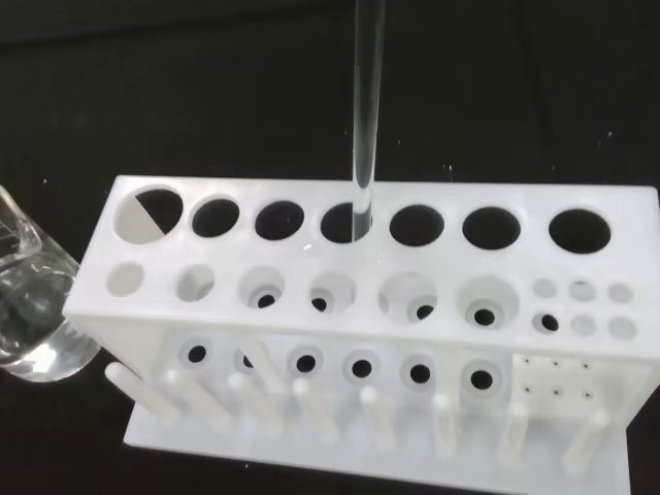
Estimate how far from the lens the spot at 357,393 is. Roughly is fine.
301 mm
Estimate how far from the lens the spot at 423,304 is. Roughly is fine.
322 mm
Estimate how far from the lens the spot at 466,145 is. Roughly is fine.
379 mm
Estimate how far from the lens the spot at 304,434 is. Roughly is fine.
296 mm
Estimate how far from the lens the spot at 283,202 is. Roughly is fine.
268 mm
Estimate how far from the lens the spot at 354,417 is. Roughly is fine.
295 mm
